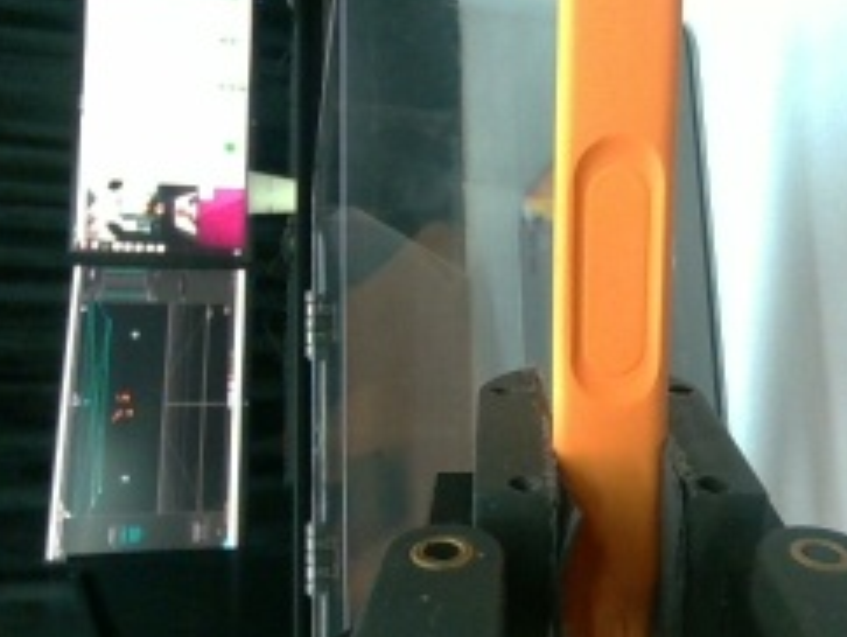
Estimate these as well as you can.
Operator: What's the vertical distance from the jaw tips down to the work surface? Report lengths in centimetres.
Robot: 7.3
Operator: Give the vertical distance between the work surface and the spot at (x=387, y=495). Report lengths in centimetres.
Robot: 9.3
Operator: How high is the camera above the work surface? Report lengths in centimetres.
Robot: 11.7
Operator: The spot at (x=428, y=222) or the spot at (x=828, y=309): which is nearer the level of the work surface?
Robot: spot at (x=828, y=309)
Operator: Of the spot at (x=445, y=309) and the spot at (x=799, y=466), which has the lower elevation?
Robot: spot at (x=799, y=466)
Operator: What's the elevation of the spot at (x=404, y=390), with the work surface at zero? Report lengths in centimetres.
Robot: 8.8
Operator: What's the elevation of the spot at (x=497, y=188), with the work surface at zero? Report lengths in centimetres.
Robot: 6.3
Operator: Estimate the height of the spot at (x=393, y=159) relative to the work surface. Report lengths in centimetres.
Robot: 8.9
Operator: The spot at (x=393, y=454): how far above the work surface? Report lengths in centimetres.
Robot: 9.1
